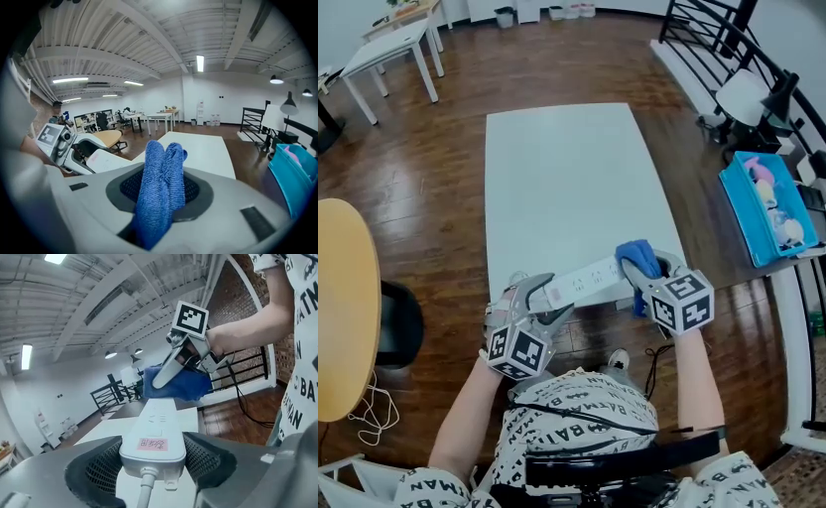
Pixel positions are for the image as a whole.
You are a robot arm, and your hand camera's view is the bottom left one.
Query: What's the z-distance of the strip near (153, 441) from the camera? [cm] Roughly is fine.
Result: About 9 centimetres.
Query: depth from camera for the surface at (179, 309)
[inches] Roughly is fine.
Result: About 7 inches.
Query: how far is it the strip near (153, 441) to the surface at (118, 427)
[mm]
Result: About 623 millimetres.
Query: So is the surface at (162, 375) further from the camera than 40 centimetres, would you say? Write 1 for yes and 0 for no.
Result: 0
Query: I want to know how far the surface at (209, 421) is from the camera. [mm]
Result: About 1298 millimetres.
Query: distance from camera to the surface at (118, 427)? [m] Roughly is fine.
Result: About 0.59 metres.
